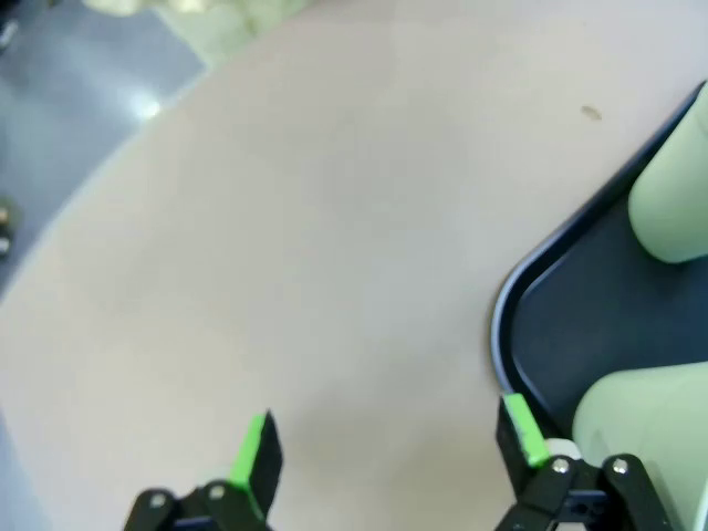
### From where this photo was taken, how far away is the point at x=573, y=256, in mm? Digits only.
222

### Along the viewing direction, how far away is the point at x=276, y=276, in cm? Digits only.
25.8

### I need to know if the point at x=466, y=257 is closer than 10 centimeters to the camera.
no

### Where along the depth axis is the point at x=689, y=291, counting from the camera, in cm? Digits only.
20.1

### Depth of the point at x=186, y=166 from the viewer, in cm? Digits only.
29.0

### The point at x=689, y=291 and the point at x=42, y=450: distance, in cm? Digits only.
55.4

